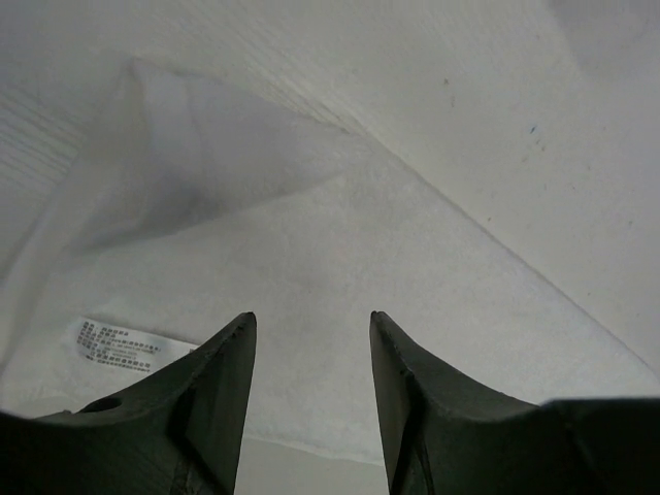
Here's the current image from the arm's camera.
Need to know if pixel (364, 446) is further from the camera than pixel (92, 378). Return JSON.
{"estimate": true}

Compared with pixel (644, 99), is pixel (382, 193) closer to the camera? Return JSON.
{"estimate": true}

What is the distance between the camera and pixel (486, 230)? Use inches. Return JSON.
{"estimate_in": 11.0}

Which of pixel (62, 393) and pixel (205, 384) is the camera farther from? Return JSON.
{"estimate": "pixel (62, 393)"}

